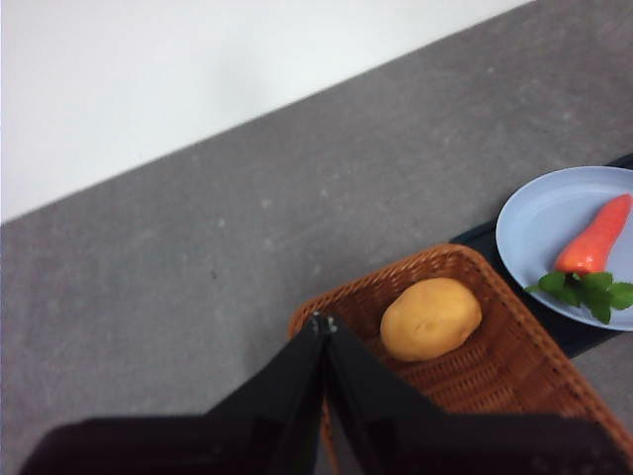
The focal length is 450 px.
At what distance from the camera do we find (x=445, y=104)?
0.666 meters

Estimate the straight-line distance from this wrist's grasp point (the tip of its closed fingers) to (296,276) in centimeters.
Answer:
39.9

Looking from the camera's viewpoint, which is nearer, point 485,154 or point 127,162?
point 485,154

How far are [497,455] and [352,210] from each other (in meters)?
0.529

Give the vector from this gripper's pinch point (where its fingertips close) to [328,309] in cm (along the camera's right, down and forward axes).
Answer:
(0.5, 4.1, 29.7)

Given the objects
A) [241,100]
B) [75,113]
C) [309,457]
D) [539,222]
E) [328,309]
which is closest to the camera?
[309,457]

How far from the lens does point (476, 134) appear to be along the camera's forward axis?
615 millimetres

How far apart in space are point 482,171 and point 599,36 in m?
0.337

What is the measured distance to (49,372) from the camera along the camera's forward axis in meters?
0.518

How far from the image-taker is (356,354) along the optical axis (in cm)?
10.3

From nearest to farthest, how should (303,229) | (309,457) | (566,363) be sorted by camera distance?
(309,457)
(566,363)
(303,229)

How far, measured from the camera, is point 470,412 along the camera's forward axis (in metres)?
0.386

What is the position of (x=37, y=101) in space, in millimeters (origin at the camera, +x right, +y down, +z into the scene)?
(-388, -185, 610)

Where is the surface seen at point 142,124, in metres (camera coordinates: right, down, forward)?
(-0.276, -0.174, 0.687)

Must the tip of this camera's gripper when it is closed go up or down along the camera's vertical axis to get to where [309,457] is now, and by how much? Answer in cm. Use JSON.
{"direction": "down", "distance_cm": 2.3}

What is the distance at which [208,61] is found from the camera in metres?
0.656

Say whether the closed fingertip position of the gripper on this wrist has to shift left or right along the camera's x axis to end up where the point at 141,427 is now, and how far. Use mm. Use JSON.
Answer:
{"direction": "left", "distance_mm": 22}

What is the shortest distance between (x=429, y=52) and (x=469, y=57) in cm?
6.9

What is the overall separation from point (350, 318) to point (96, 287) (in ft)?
1.159

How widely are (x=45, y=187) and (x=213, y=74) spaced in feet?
1.034

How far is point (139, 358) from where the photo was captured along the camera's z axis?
0.505m

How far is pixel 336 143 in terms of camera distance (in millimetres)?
664

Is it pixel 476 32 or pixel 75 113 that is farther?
pixel 476 32

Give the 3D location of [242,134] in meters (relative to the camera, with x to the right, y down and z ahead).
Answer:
(-0.132, -0.170, 0.732)

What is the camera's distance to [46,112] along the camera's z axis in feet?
2.052

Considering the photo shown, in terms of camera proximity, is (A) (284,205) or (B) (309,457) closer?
(B) (309,457)

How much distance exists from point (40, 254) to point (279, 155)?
0.374 m
